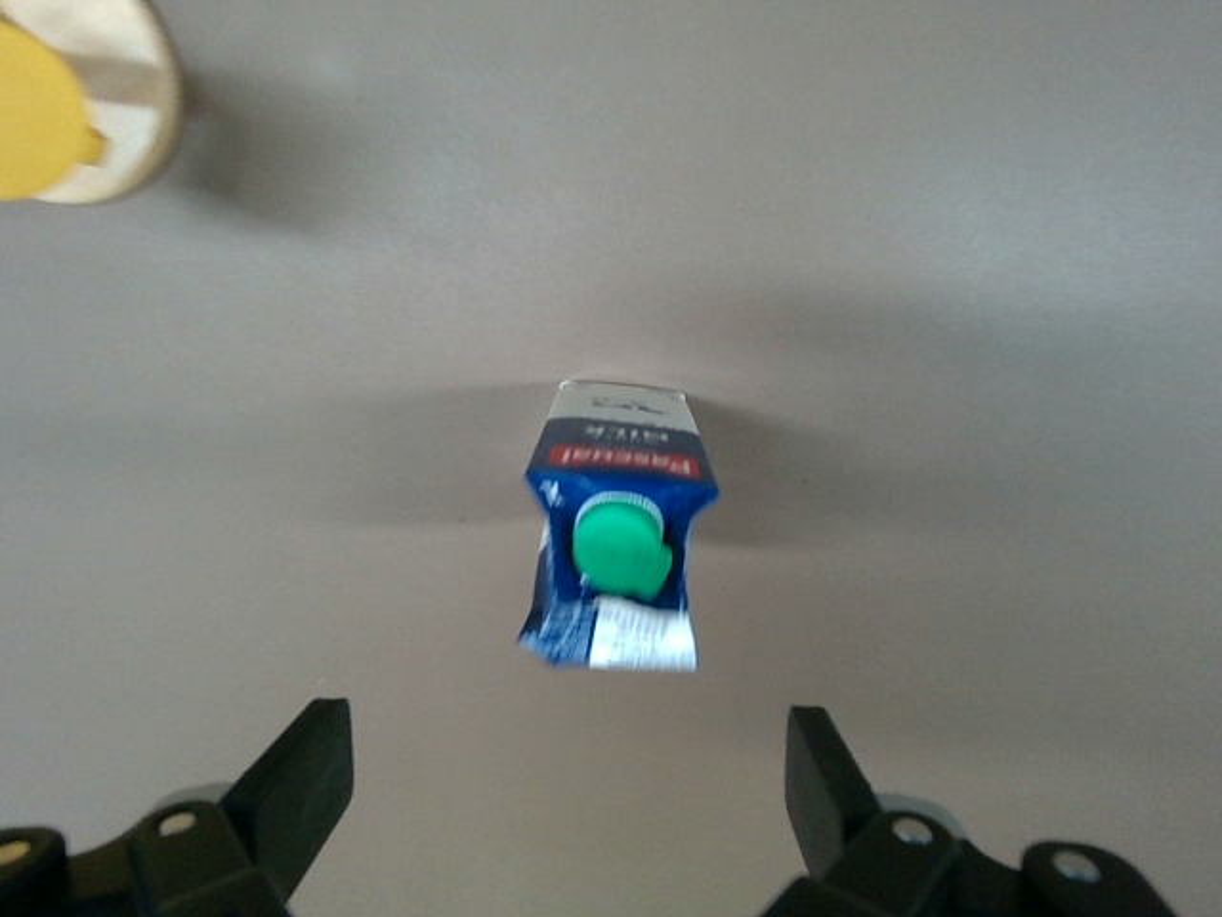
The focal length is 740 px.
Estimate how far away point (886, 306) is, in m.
0.43
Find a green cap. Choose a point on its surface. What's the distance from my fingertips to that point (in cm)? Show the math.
Where the fingertips would meet: pixel (570, 746), depth ≈ 16.4 cm
Green cap: pixel (621, 554), depth ≈ 25.9 cm
Ahead = object depth - fingertip depth = 25.9 - 16.4 = 9.5 cm
Right of the fingertips ≈ 1.2 cm
Down from the fingertips ≈ -3.2 cm
Distance = sqrt(ahead^2 + right^2 + down^2) = sqrt(9.5^2 + 1.2^2 + (-3.2)^2) = 10.1 cm
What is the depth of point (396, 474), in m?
0.46
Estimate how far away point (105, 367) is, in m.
0.44
